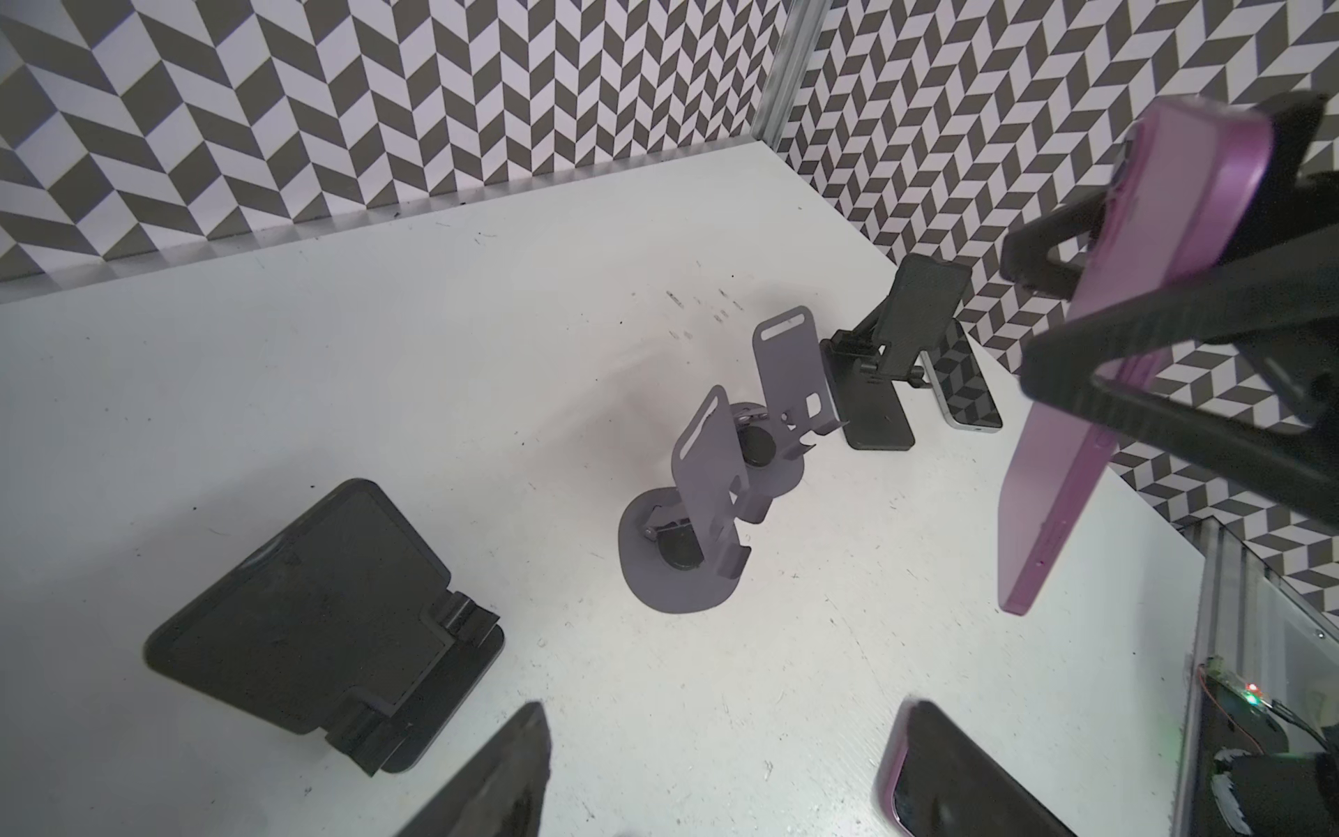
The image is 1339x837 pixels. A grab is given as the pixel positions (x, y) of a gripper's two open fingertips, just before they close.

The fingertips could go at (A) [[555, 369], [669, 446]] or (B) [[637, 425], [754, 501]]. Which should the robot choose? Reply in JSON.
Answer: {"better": "B", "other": "finger_hits_object"}

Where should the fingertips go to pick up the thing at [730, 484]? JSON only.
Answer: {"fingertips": [[657, 428], [801, 518]]}

